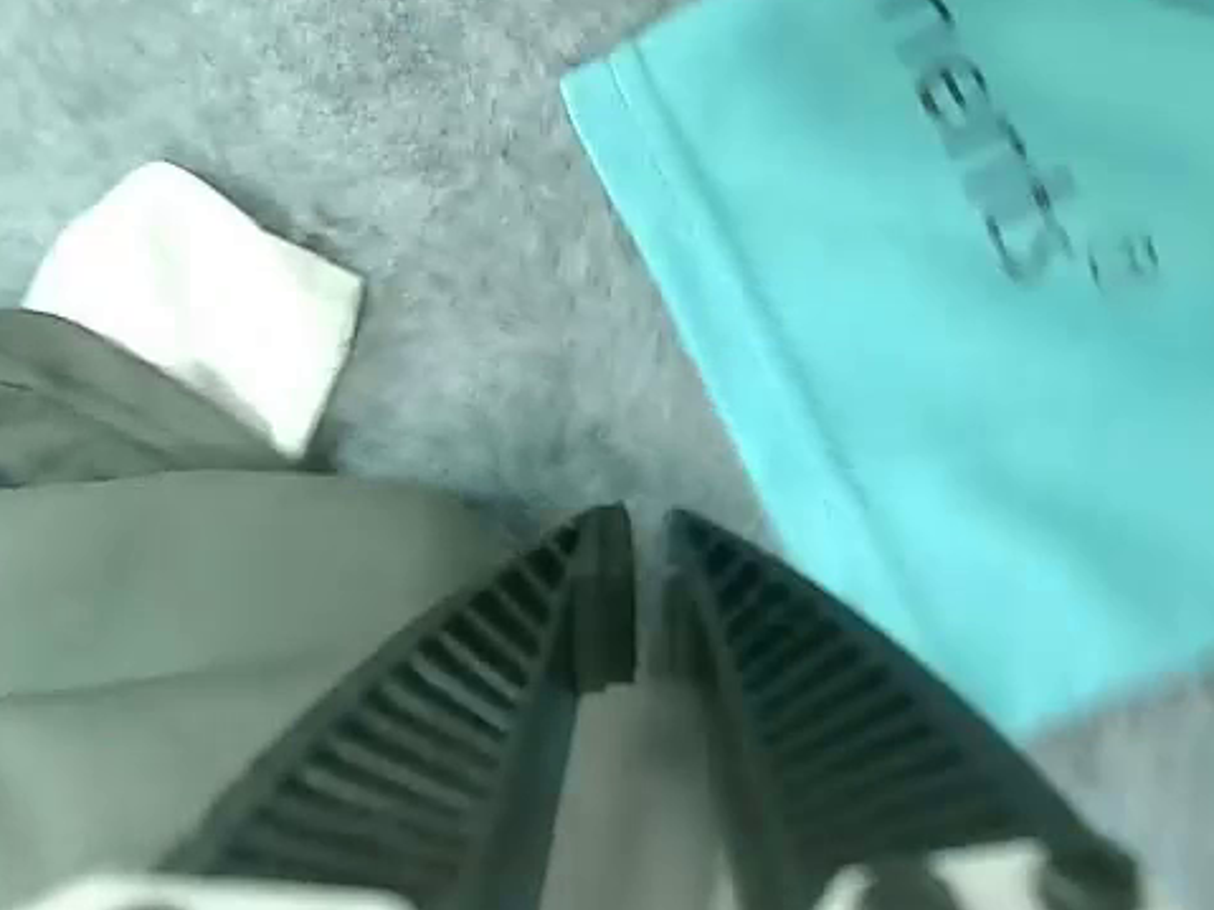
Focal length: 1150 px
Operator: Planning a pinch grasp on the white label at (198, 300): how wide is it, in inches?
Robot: about 1.5 inches
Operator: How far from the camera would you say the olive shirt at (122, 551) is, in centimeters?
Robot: about 20.7 centimeters
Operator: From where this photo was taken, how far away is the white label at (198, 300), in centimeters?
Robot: about 23.3 centimeters
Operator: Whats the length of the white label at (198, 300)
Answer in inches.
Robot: about 2.4 inches
